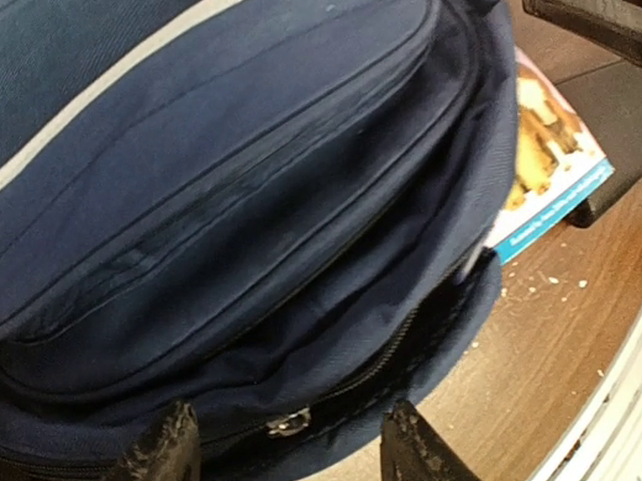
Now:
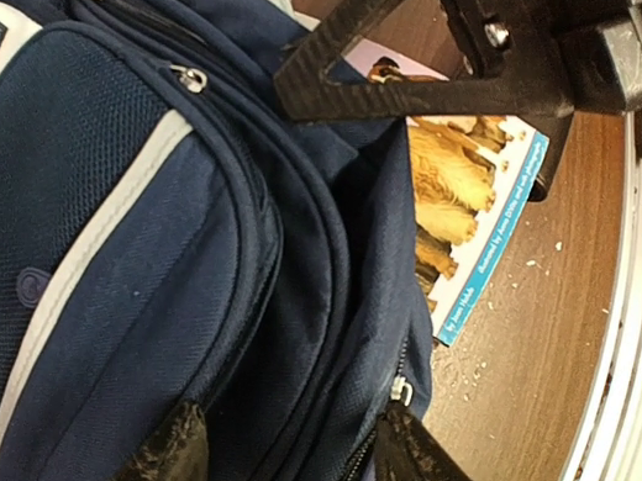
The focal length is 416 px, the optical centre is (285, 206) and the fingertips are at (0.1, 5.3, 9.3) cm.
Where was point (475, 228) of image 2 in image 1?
[522, 203]
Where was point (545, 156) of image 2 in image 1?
[604, 182]
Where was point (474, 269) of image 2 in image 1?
[507, 237]
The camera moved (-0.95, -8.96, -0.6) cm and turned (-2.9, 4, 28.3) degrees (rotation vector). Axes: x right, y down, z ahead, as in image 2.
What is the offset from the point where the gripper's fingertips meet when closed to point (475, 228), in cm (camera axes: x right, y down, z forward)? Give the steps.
Match in image 1: (522, 203)
Lens distortion: too large to triangulate
Depth by eye ≈ 23.4 cm
Right of the camera ≈ 11.5 cm
Down from the camera ≈ 1.4 cm
Offset = (right, down, depth) - fingertips = (11.5, 1.4, 23.4) - (0.1, 5.3, 9.3) = (11.4, -3.9, 14.1) cm
Between the fingers? no
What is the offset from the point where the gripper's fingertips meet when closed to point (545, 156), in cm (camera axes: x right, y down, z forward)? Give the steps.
Match in image 1: (604, 182)
Lens distortion: too large to triangulate
Depth by eye ≈ 25.1 cm
Right of the camera ≈ 18.1 cm
Down from the camera ≈ -3.5 cm
Offset = (right, down, depth) - fingertips = (18.1, -3.5, 25.1) - (0.1, 5.3, 9.3) = (18.0, -8.8, 15.8) cm
Between the fingers? no
